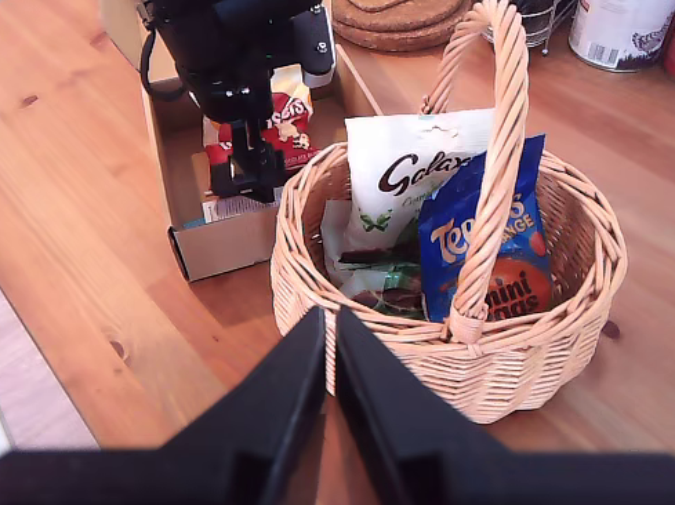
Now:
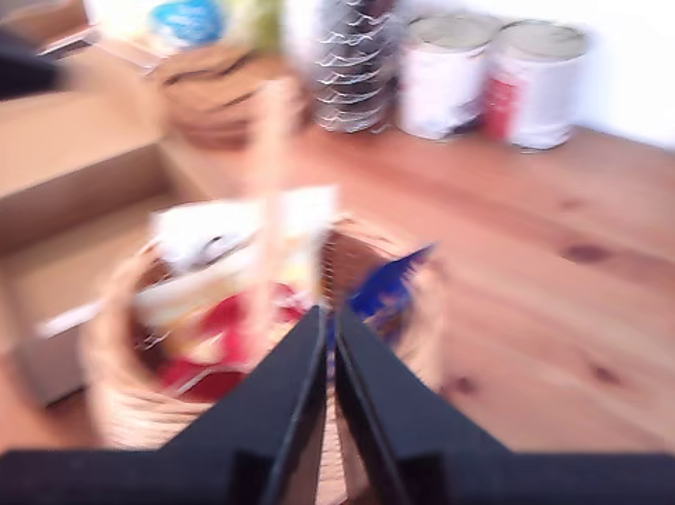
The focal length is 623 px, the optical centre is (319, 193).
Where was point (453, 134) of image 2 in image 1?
[629, 65]
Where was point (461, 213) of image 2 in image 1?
[628, 153]
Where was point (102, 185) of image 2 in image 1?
hidden
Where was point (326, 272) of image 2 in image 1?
hidden
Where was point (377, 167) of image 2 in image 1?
[539, 92]
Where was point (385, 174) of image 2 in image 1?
[548, 101]
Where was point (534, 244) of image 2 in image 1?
out of view
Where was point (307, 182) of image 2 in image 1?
[462, 99]
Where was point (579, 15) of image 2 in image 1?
out of view
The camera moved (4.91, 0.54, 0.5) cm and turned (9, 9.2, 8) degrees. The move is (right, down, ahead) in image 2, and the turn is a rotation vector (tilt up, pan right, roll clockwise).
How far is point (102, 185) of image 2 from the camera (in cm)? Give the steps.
In image 1: hidden, so can't triangulate
Depth by eye: about 62.9 cm
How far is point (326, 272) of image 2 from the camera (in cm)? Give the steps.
In image 1: hidden, so can't triangulate
Depth by eye: about 48.5 cm
